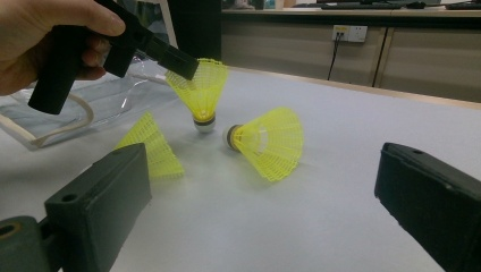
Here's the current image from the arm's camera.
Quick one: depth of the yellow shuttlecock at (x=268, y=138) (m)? 0.25 meters
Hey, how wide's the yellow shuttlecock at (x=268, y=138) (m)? 0.06 meters
